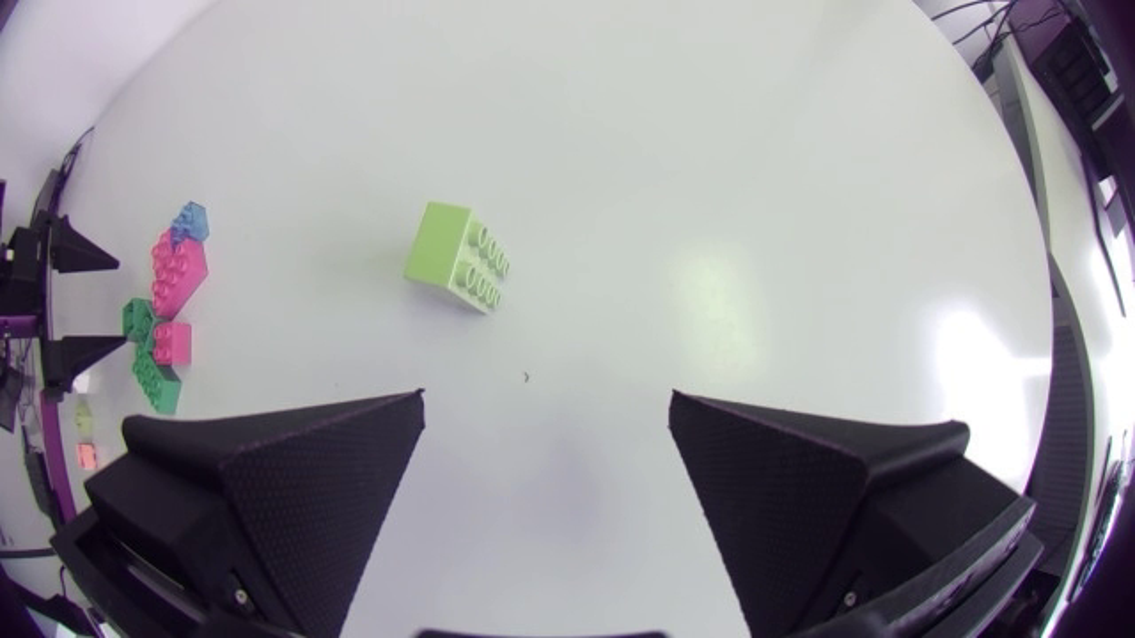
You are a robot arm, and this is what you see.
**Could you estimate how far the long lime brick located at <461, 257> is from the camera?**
Roughly 0.14 m.

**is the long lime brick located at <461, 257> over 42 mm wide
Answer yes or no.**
no

